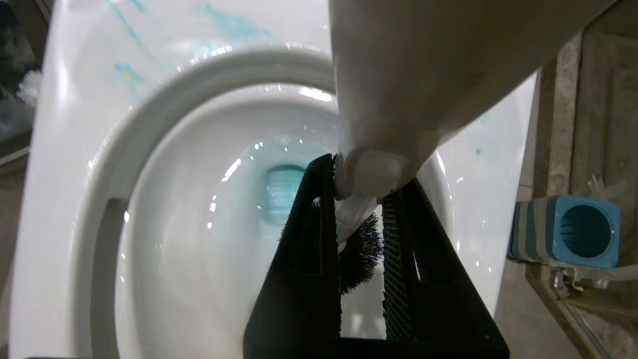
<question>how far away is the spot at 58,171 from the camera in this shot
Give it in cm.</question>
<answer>Approximately 27.6 centimeters.</answer>
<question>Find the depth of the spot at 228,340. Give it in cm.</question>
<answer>Approximately 38.8 centimeters.</answer>
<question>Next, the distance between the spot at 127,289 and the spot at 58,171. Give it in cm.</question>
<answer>Approximately 12.0 centimeters.</answer>
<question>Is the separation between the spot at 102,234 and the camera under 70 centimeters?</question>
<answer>Yes.</answer>
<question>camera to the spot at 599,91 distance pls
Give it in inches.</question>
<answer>Approximately 28.2 inches.</answer>
